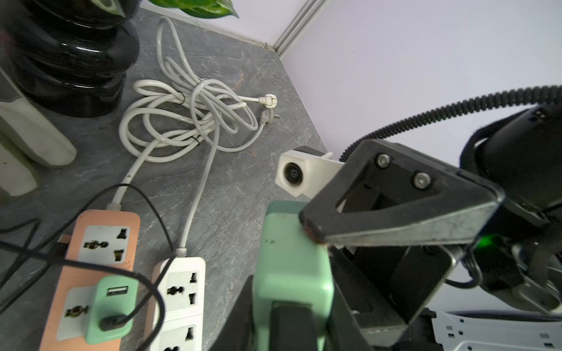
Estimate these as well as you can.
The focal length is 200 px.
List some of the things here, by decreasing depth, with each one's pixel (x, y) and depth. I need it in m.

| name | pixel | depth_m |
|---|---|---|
| white plastic object | [270, 101] | 0.475 |
| orange power strip | [107, 237] | 0.189 |
| white plastic object | [104, 245] | 0.188 |

